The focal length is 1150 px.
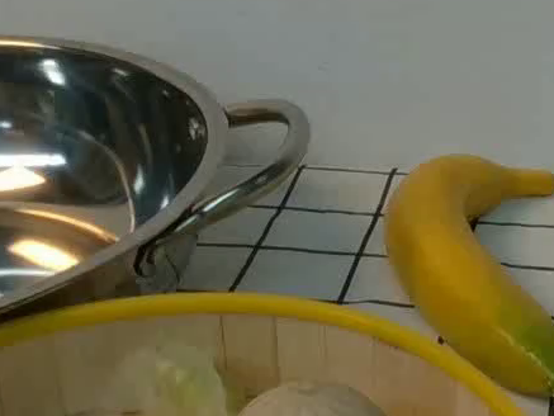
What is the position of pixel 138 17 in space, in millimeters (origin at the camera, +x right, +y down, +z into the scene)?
(-68, -96, 604)

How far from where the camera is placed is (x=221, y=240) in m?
0.55

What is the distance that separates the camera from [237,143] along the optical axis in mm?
622

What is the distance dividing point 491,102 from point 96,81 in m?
0.19

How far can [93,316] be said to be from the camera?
0.38m

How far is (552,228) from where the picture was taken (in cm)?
53.2

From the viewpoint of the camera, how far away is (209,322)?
1.245 ft

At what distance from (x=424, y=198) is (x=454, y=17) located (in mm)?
110

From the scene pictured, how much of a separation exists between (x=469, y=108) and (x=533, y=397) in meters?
0.20

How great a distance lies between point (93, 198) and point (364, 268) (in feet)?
0.44

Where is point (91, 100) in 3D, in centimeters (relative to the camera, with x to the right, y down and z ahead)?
(-8.4, -4.9, 55.8)

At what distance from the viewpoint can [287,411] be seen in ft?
1.06

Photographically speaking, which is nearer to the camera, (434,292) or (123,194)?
(434,292)

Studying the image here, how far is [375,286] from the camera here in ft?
1.64

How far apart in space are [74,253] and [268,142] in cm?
12.8

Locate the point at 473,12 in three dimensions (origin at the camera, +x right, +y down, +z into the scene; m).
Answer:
(0.095, -0.096, 0.558)

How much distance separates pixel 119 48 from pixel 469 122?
0.18m

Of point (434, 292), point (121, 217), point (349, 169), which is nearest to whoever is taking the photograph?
point (434, 292)

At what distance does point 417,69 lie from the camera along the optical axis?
1.900 ft

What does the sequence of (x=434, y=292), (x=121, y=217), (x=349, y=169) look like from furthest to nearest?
(x=349, y=169), (x=121, y=217), (x=434, y=292)

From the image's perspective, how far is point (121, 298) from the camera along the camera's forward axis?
38.4cm

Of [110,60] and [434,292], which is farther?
[110,60]
